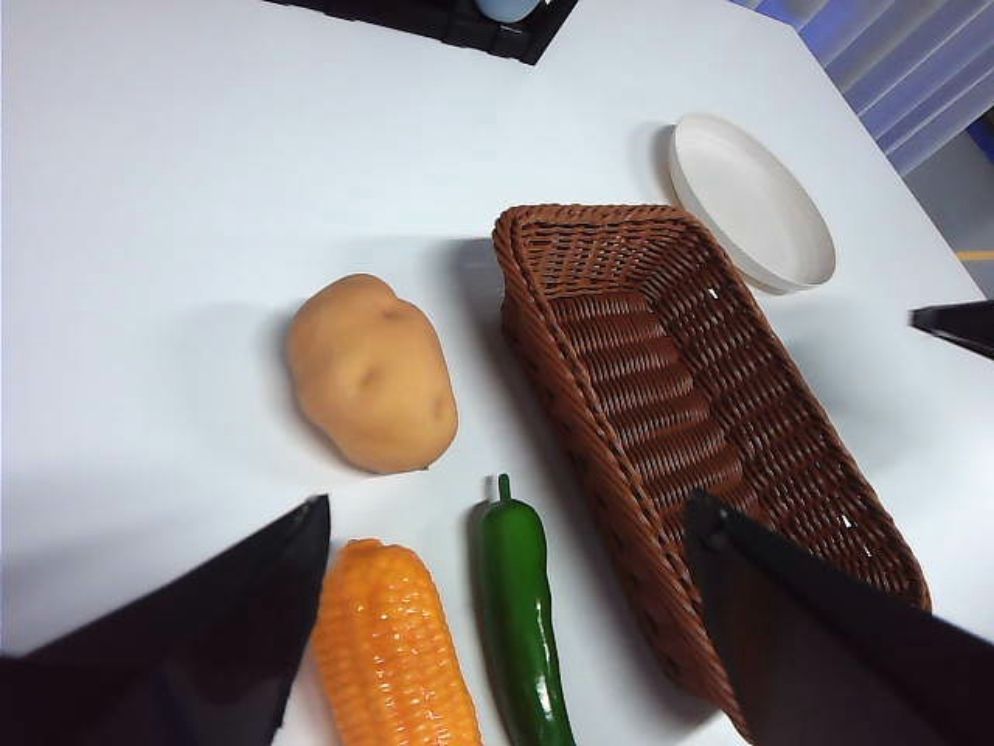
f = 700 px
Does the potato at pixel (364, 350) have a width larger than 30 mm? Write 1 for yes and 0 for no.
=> 1
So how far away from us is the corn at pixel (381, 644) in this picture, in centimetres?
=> 24.7 cm.
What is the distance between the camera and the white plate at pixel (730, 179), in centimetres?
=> 69.7 cm.
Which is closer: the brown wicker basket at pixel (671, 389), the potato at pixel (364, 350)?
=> The potato.
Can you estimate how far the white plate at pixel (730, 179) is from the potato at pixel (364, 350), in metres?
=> 0.525 m.
